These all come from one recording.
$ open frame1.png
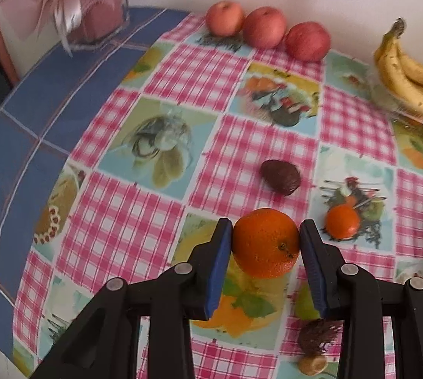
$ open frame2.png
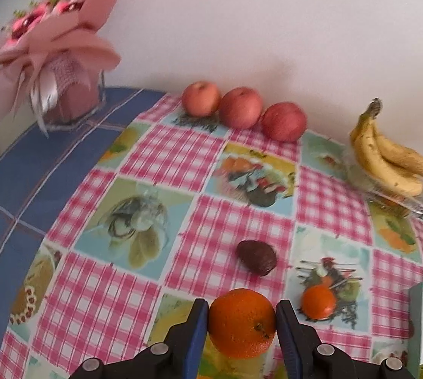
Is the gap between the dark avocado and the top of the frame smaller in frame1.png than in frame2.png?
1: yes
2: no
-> 1: yes
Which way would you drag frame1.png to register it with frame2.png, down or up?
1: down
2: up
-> 1: down
